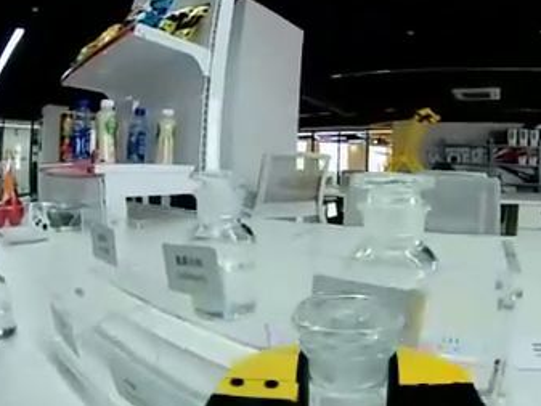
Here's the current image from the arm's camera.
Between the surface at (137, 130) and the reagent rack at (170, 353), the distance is 1.13 meters.
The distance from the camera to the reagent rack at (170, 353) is 0.18 meters.
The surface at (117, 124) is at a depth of 1.27 meters.
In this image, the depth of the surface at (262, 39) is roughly 3.08 meters.
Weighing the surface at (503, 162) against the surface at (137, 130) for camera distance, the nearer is the surface at (137, 130).
